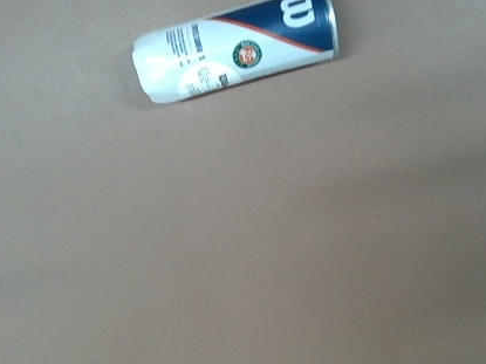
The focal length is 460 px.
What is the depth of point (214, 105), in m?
0.55
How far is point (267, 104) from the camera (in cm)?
54.8
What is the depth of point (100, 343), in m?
0.67
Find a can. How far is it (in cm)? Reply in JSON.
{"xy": [283, 33], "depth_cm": 45.4}
